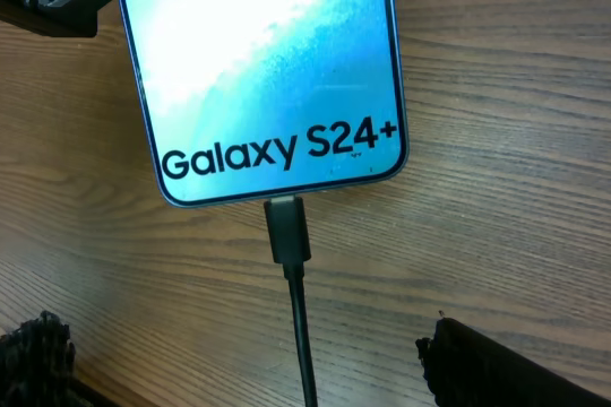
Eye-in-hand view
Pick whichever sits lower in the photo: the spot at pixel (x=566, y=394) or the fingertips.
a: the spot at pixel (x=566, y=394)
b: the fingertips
a
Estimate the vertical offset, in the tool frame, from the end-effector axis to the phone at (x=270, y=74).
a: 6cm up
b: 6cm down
a
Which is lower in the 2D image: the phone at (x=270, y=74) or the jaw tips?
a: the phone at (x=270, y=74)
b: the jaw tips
b
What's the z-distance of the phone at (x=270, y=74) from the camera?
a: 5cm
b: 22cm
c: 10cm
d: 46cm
c
